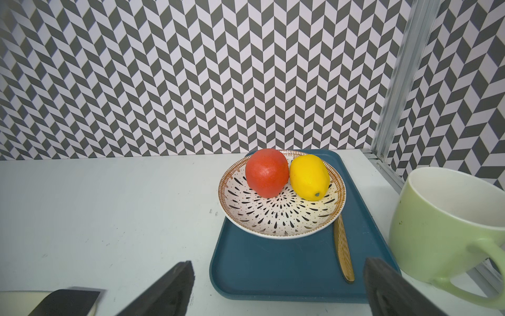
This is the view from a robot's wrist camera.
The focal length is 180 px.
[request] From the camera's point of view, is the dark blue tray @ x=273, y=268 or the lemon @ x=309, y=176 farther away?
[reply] The lemon
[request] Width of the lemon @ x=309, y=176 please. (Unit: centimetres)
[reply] 5.7cm
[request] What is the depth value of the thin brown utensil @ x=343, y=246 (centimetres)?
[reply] 22.0cm
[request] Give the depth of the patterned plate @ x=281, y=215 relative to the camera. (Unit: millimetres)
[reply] 252mm
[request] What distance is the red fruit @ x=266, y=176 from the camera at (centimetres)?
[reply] 25.9cm
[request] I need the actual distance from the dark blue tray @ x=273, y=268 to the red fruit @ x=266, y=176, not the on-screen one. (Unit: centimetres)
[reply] 10.9cm
